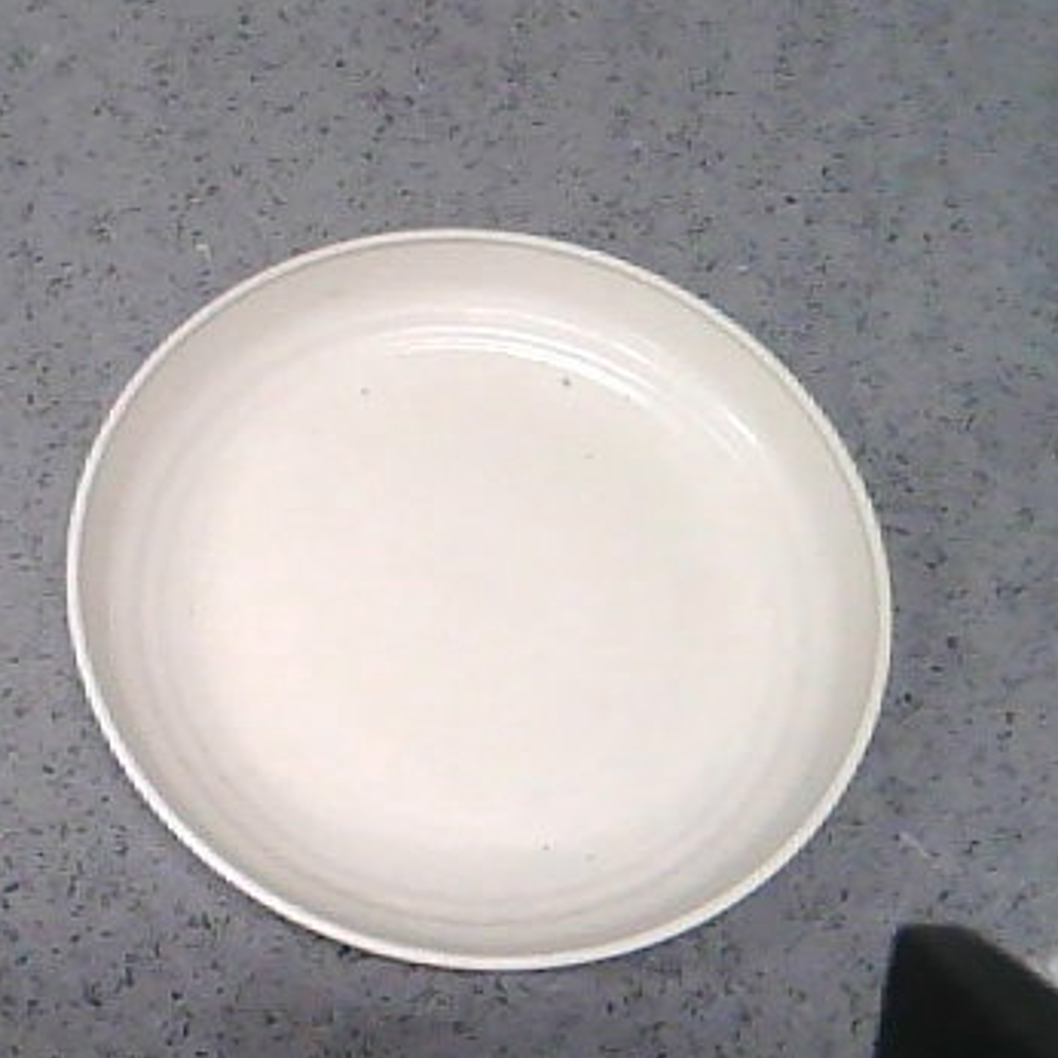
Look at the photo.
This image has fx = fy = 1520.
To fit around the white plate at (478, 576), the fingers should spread 19.4 centimetres.
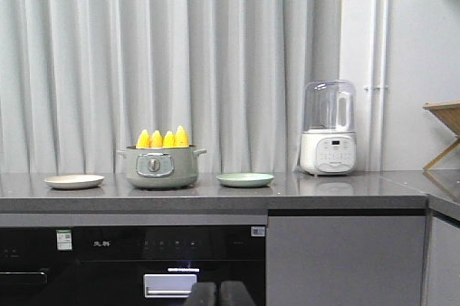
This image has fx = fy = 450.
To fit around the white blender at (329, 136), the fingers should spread 21.2 centimetres.
